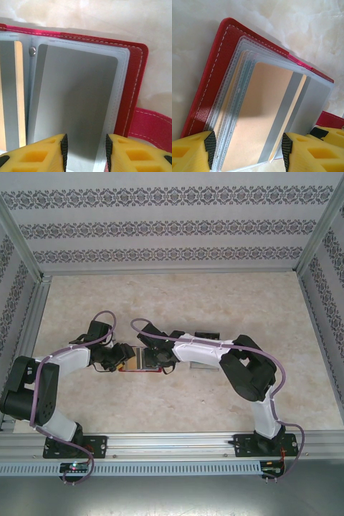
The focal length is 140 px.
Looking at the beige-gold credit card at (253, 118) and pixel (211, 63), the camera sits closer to pixel (211, 63).
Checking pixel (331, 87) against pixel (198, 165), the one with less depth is pixel (198, 165).
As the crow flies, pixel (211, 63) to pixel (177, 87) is 0.023 m.
